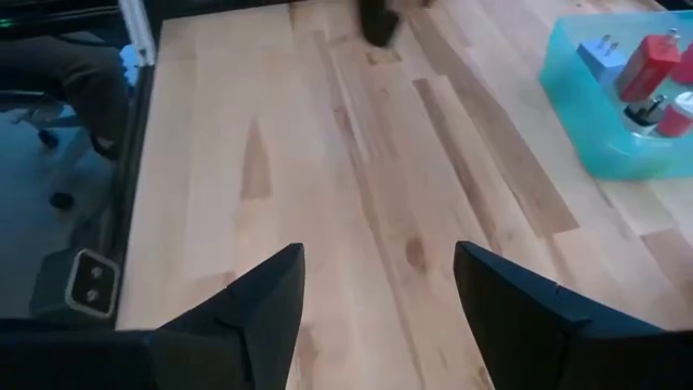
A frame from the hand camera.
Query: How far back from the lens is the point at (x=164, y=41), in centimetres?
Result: 48.5 centimetres.
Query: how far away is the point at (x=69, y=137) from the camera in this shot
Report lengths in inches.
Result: 59.0 inches.
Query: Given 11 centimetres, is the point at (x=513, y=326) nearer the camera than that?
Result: Yes.
